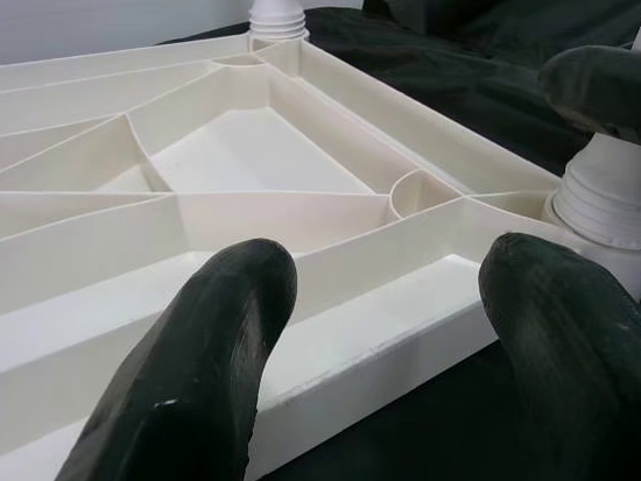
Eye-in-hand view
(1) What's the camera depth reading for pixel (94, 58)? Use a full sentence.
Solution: The distance between the camera and pixel (94, 58) comes out to 34.0 centimetres.
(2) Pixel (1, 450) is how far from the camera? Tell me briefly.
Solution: Pixel (1, 450) lies at roughly 13.5 centimetres from the camera.
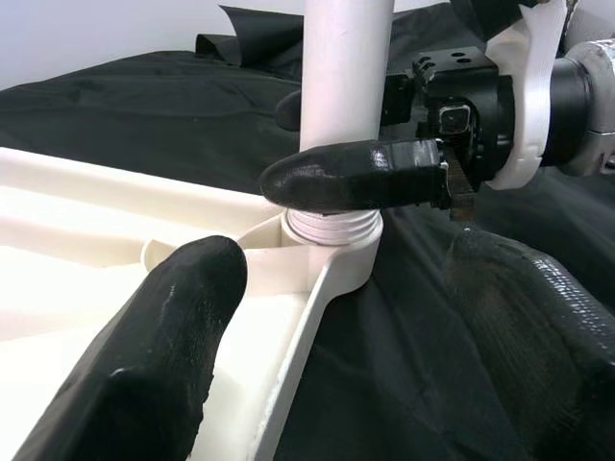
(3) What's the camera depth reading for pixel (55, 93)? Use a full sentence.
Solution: The distance between the camera and pixel (55, 93) comes out to 44.9 centimetres.
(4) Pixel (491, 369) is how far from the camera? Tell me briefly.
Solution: Pixel (491, 369) lies at roughly 8.1 centimetres from the camera.
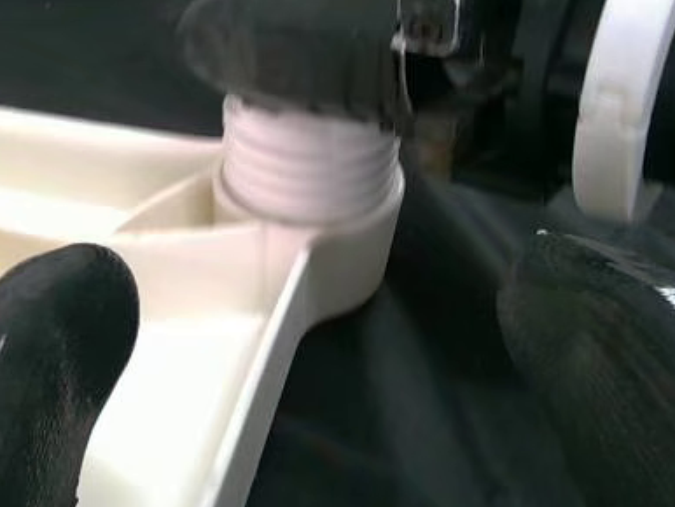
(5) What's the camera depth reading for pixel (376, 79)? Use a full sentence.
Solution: The distance between the camera and pixel (376, 79) comes out to 14.3 centimetres.
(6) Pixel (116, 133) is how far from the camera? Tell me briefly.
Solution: Pixel (116, 133) lies at roughly 22.1 centimetres from the camera.
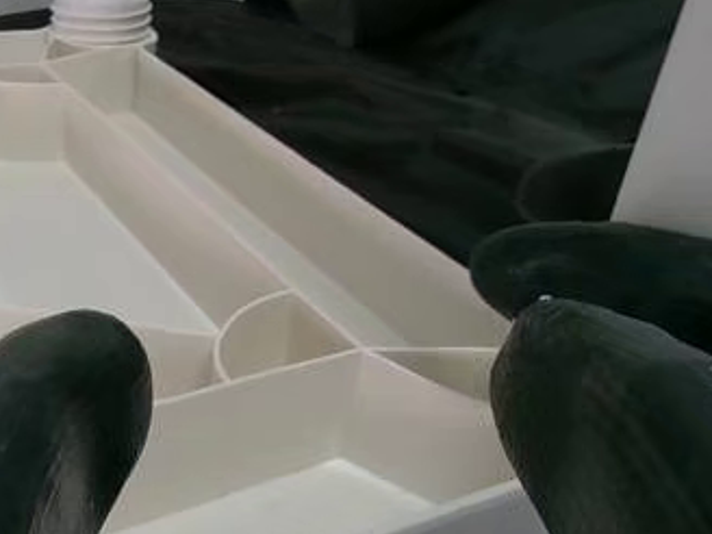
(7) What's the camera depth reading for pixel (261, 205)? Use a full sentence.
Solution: The distance between the camera and pixel (261, 205) comes out to 31.7 centimetres.
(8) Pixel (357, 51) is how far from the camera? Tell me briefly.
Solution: Pixel (357, 51) lies at roughly 55.5 centimetres from the camera.
